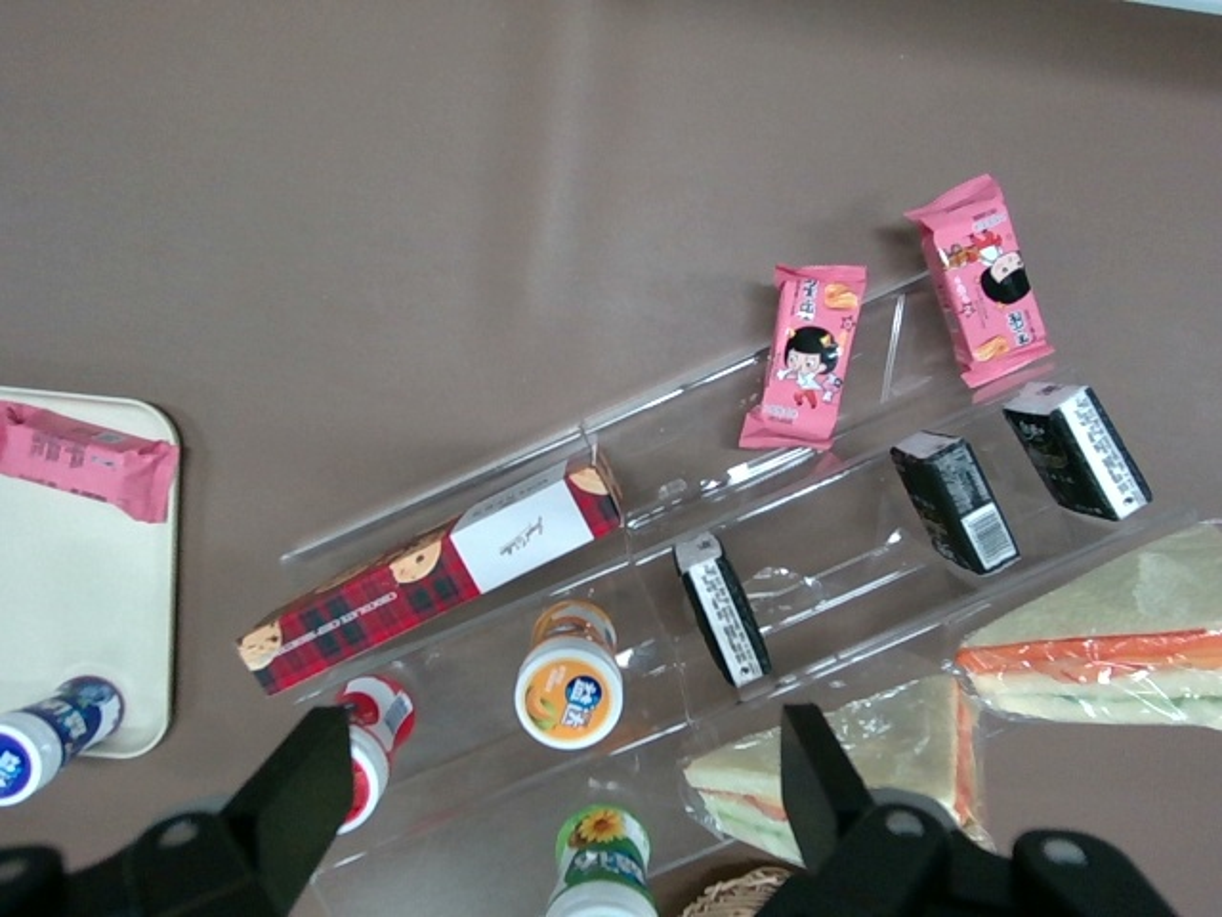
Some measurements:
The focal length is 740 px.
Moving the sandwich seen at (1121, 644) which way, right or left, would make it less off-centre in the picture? left
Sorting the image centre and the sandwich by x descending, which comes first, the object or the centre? the object
